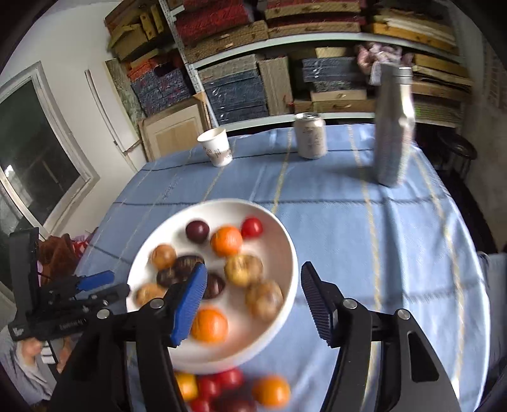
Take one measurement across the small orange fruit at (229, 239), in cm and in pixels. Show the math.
Physical size ≈ 4.3 cm
Endpoints: (210, 244), (241, 237)
Size in the image = √((241 - 210)² + (244 - 237)²) = 32 px
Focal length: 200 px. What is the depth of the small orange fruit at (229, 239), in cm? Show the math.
Depth = focal length · physical size / size in the image = 200 · 4.3 / 32 = 26.9 cm
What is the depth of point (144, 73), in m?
1.043
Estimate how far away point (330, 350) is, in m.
0.160
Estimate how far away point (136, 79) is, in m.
1.076
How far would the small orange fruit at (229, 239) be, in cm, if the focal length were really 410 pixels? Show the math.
Depth = focal length · physical size / size in the image = 410 · 4.3 / 32 = 55.1 cm
